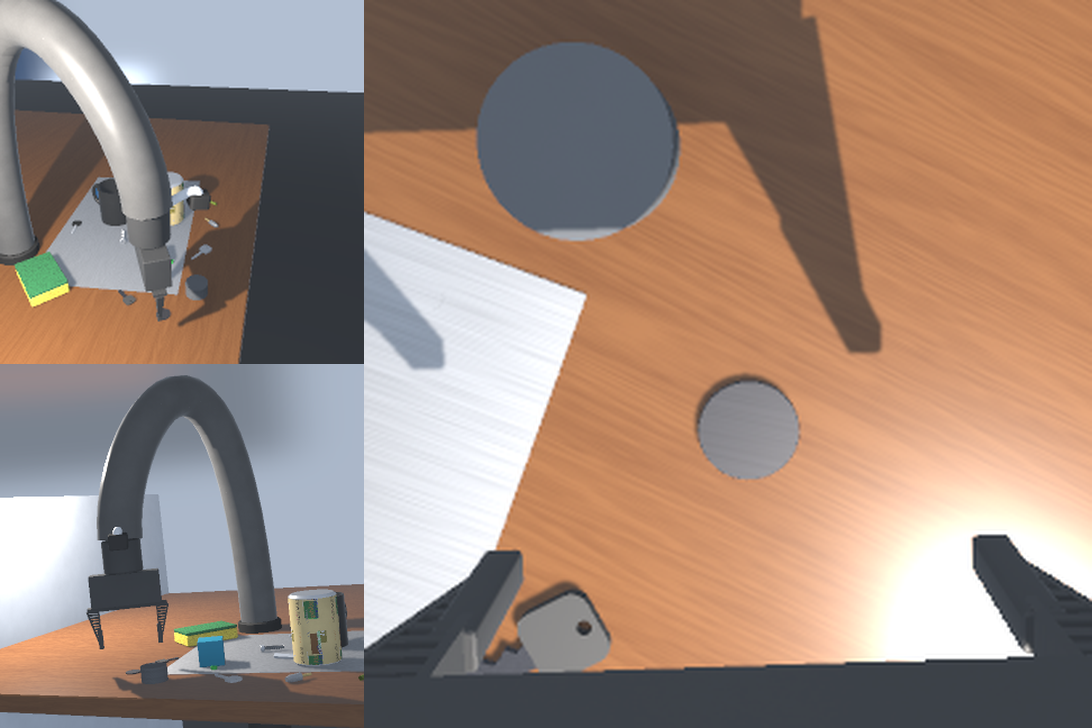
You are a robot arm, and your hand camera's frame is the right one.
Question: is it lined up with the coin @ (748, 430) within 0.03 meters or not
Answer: yes

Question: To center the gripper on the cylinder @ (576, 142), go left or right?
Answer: left

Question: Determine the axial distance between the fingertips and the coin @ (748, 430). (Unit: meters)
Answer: approx. 0.040 meters

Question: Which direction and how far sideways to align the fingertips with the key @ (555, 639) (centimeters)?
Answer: left by 4.9 centimeters

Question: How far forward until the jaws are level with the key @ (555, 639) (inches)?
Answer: approx. 1.6 inches

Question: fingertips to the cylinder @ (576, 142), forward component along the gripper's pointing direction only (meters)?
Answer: approx. 0.018 meters

